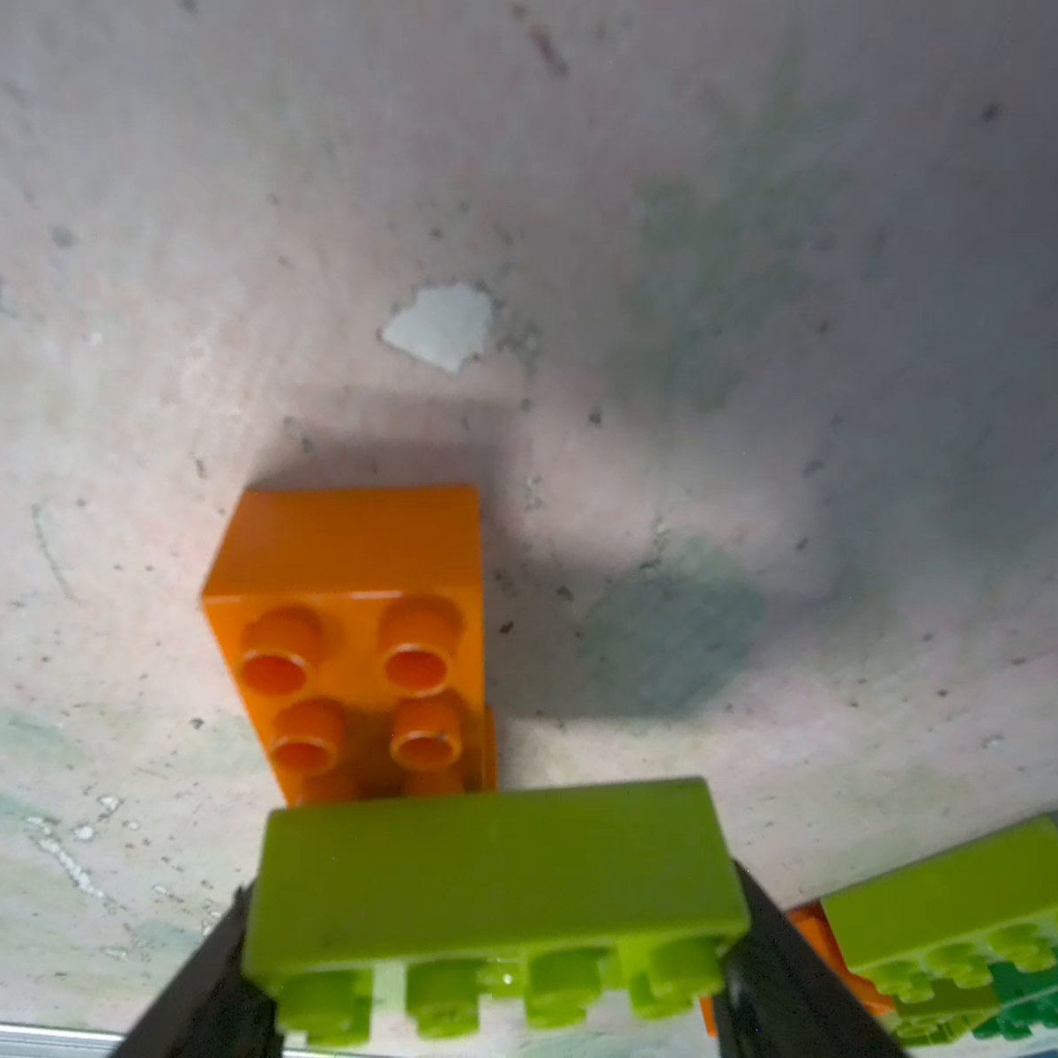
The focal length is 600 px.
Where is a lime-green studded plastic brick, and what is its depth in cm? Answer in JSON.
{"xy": [541, 897], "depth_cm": 7.1}
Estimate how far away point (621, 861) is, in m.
0.075
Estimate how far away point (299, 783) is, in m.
0.086
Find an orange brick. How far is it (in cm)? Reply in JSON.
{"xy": [342, 589], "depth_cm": 6.7}
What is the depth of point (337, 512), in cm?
7.8
